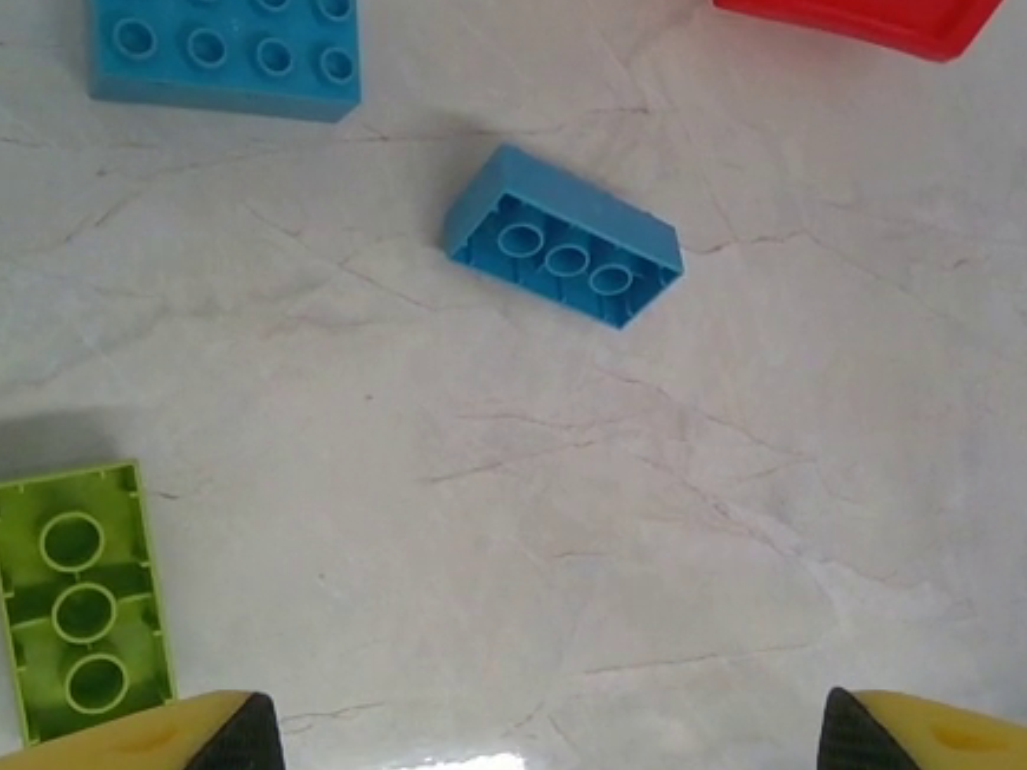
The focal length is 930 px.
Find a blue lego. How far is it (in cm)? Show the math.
Position in the image: (192, 31)
Edge pixels: (89, 18), (357, 45)
Size in the image = √((357 − 89)² + (45 − 18)²) = 269 px
True size ≈ 6.3 cm
Depth = focal length × true size / size in the image = 930 × 6.3 / 269 = 21.8 cm
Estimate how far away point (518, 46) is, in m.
0.289
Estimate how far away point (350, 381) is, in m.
0.258
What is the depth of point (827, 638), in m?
0.351
